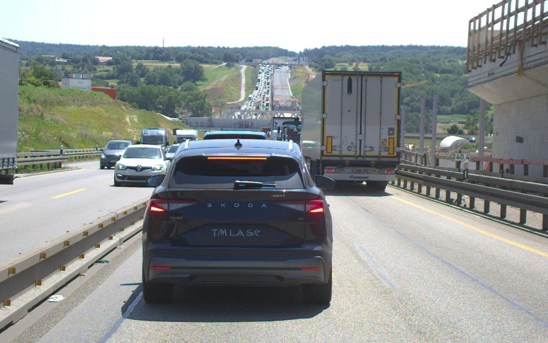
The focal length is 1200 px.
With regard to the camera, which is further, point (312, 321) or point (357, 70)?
point (357, 70)

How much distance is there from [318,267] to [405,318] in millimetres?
1003

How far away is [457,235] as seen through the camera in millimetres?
21915

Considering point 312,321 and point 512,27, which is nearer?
point 312,321

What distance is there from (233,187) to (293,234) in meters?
0.66

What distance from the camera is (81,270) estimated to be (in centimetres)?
1366

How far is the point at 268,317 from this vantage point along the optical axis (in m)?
10.8

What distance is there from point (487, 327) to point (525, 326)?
377mm

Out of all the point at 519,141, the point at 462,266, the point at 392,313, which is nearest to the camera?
the point at 392,313

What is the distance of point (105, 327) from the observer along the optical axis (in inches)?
401

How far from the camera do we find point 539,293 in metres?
13.0

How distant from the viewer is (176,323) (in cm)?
1048

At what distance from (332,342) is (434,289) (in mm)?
3923

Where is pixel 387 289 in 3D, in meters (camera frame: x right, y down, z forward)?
(1.25, 1.29, 13.25)

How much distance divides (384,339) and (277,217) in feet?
4.83

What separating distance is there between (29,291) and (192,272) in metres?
1.64

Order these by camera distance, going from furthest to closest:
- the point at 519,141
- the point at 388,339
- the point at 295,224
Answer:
the point at 519,141 → the point at 295,224 → the point at 388,339

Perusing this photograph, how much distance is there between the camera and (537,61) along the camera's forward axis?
37723 millimetres

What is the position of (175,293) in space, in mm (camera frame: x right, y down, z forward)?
(-871, 1072, 10656)

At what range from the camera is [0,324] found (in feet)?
31.7

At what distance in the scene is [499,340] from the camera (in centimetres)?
971

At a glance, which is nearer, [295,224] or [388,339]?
[388,339]

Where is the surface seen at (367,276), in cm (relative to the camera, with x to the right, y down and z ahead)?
(112, 125, 1448)
